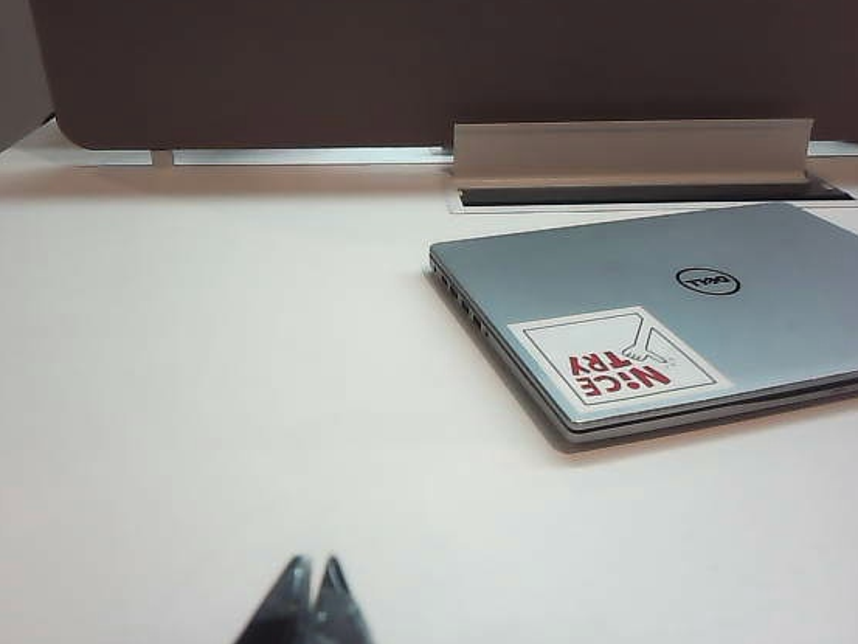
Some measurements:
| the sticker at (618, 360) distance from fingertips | 341 mm |
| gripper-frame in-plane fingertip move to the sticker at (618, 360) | 141 mm to the right, then 145 mm down |
